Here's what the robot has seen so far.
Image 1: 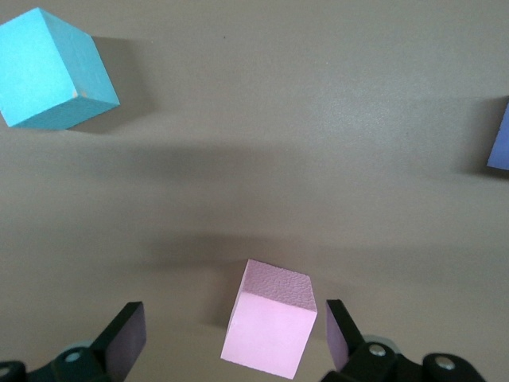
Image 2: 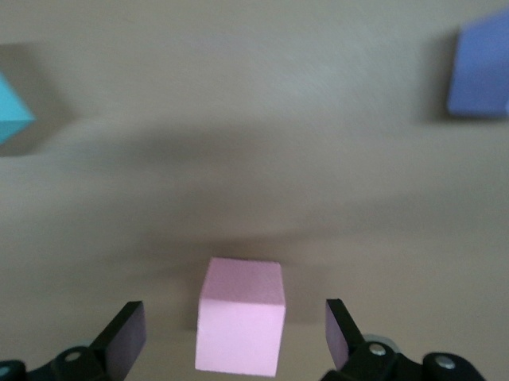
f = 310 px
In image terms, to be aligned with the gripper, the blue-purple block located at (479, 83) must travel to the left.
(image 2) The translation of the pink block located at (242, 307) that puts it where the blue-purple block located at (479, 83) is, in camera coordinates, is 154 millimeters right, 151 millimeters up and 15 millimeters back.
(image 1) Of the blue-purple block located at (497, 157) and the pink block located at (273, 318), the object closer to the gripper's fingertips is the pink block.
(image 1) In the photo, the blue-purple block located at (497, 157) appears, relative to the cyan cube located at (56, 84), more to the right.
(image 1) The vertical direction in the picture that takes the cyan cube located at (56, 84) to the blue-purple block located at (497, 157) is down.
